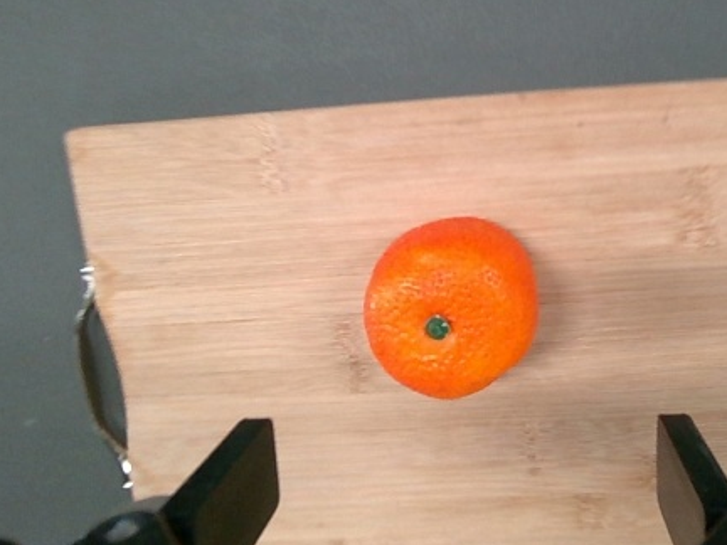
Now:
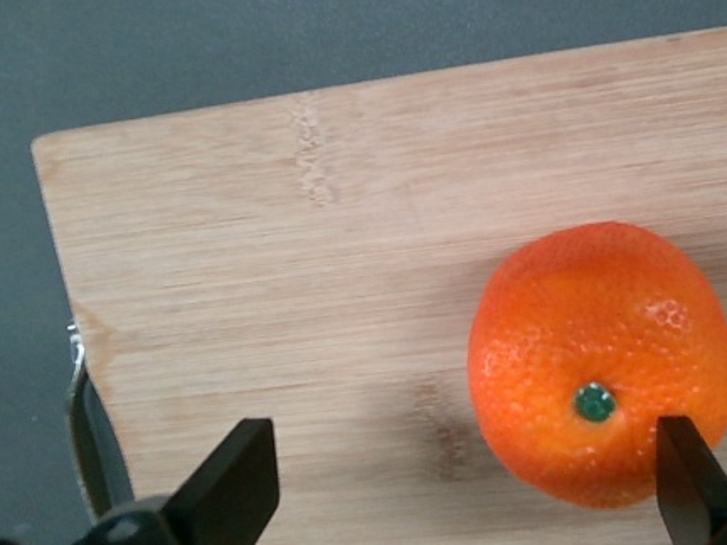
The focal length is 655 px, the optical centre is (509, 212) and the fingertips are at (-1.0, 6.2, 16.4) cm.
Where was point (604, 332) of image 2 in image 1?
[445, 284]
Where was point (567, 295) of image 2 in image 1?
[425, 261]
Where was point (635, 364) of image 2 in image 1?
[462, 304]
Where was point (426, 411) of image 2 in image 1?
[342, 342]
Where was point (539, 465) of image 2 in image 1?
[401, 365]
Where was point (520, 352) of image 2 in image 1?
[393, 293]
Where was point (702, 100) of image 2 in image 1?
[539, 138]
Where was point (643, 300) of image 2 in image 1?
[471, 266]
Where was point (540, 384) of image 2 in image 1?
[403, 314]
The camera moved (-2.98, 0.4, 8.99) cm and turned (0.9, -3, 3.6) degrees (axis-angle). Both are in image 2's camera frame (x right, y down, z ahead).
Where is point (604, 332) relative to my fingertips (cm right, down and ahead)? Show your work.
In image 1: (445, 284)
Lens distortion: small
Corrected for the turn = (445, 284) rotated by (-0.9, 3, -3.6) degrees = (484, 297)
Disparity in x = 484 - 604 = -120 px
Pixels from centre = 484 - 509 = -25 px
Depth = (focal length * move right - pixels from centre * move ahead) / disparity = (655 * (-2.98) - (-25) * 8.99) / (-120) = (-1951.9 - (-224.75)) / (-120) = -1727.15 / (-120) = 14.4 cm
Right of the camera = (x - centre x) * depth / focal length = (604 - 509) * 14.4 / 655 = 2.1 cm
Down from the camera = (y - centre y) * depth / focal length = (332 - 212) * 14.4 / 655 = 2.6 cm
From the fingertips = (right, down, depth) - fingertips = (2.1, 2.6, 14.4) - (-1.0, 6.2, 16.4) = (3.1, -3.6, -2.0) cm
Is that point where the fingertips would close? no
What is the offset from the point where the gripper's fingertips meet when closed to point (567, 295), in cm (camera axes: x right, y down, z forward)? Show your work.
In image 1: (425, 261)
Lens distortion: small
Corrected for the turn = (425, 261) rotated by (-0.9, 3, -3.6) degrees = (463, 275)
Disparity in x = 463 - 567 = -104 px
Pixels from centre = 463 - 509 = -46 px
Depth = (focal length * move right - pixels from centre * move ahead) / disparity = (655 * (-2.98) - (-46) * 8.99) / (-104) = (-1951.9 - (-413.54)) / (-104) = -1538.36 / (-104) = 14.8 cm
Right of the camera = (x - centre x) * depth / focal length = (567 - 509) * 14.8 / 655 = 1.3 cm
Down from the camera = (y - centre y) * depth / focal length = (295 - 212) * 14.8 / 655 = 1.9 cm
From the fingertips = (right, down, depth) - fingertips = (1.3, 1.9, 14.8) - (-1.0, 6.2, 16.4) = (2.3, -4.3, -1.6) cm
Is that point where the fingertips would close? no
